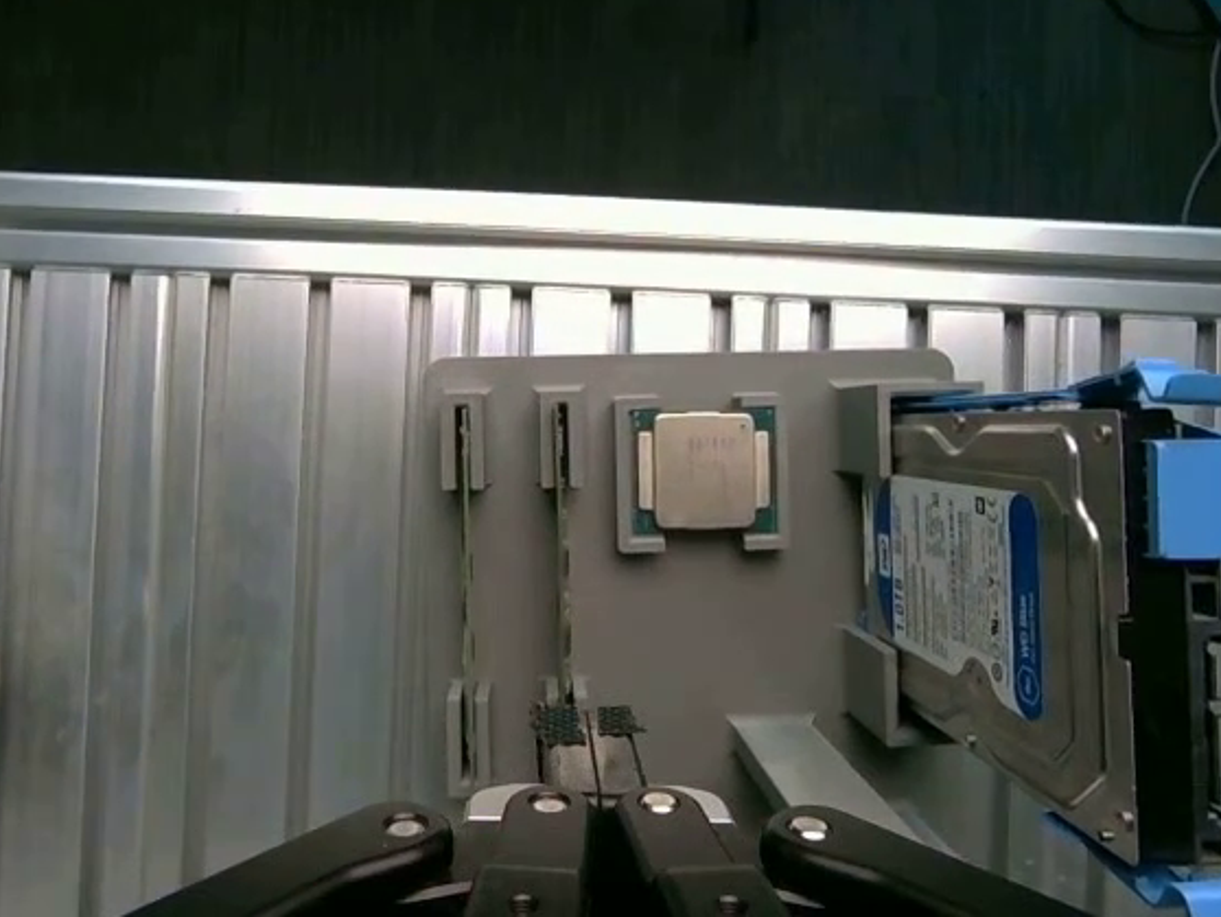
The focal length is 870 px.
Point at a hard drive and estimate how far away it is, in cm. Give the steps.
Pixel: (1033, 620)
Edges: (1035, 411), (1052, 809)
Span in pixels = √((1052 - 1035)² + (809 - 411)²) = 398 px
Real span ≈ 10.0 cm
Depth = focal length · real span / span in pixels = 870 · 10.0 / 398 = 21.9 cm
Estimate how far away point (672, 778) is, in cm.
32.8
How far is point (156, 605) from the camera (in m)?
0.34
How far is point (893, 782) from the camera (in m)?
0.33
